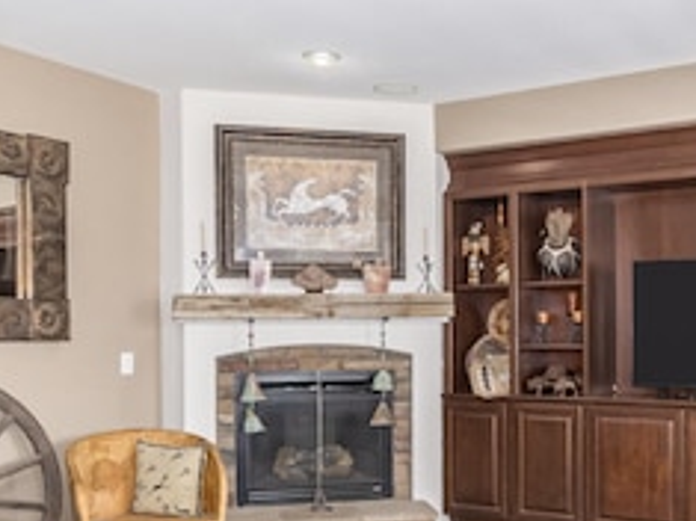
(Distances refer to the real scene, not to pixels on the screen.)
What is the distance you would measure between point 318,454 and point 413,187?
1726 mm

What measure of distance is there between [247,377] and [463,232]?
5.47ft

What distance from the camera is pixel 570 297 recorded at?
550 cm

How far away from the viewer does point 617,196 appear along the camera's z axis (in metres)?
5.38

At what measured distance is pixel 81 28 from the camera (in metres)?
4.49

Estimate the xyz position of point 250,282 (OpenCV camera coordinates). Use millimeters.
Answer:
(-541, 145, 5355)

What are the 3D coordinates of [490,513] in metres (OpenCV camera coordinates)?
(0.88, 1.55, 5.30)

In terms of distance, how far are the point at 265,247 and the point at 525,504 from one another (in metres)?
2.17

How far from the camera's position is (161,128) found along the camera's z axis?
553cm

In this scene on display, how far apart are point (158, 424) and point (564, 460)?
237 cm

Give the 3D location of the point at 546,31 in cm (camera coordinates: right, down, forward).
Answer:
(97, -109, 431)

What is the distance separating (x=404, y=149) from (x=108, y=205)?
1.74m

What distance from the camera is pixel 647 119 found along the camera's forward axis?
4.87 metres

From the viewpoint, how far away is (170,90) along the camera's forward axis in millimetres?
5468

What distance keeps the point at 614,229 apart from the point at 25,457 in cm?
352

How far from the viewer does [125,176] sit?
5.30m

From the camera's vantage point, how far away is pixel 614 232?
5.40 m

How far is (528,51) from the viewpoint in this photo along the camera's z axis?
4.64m
